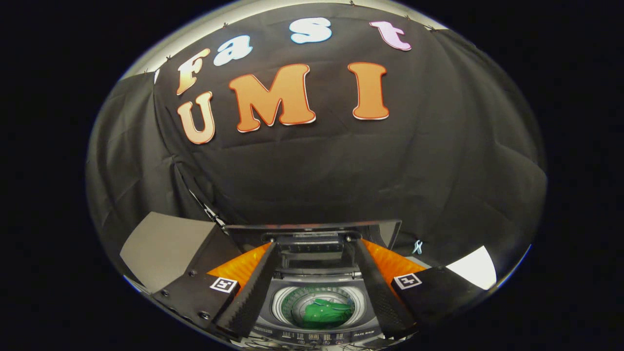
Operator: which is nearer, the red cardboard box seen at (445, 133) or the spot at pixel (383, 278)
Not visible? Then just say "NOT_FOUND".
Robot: NOT_FOUND
